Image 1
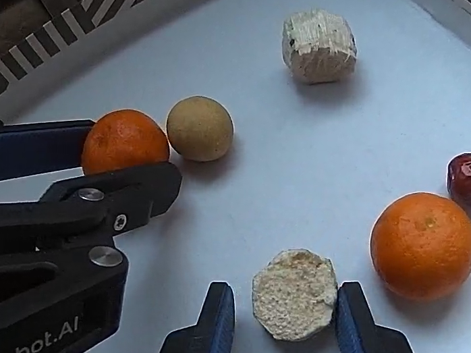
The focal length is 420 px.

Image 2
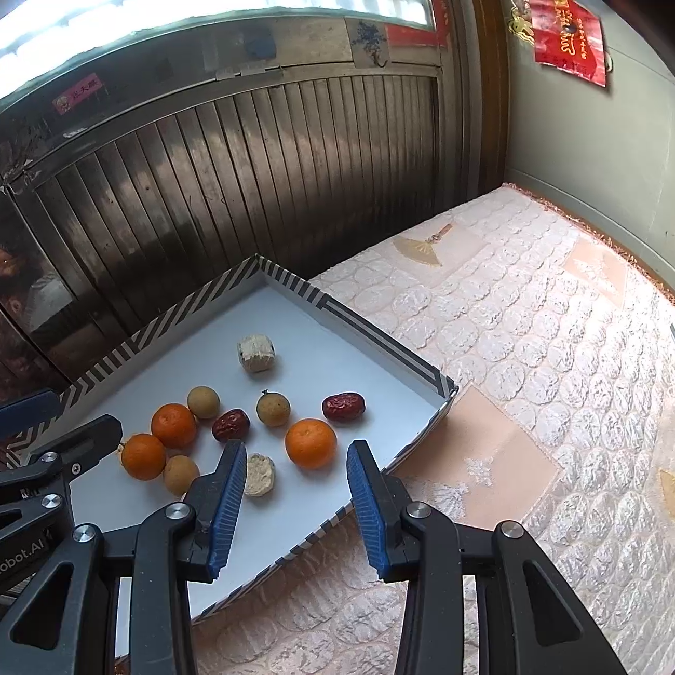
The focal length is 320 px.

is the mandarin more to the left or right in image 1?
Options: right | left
right
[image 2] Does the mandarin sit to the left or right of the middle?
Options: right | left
left
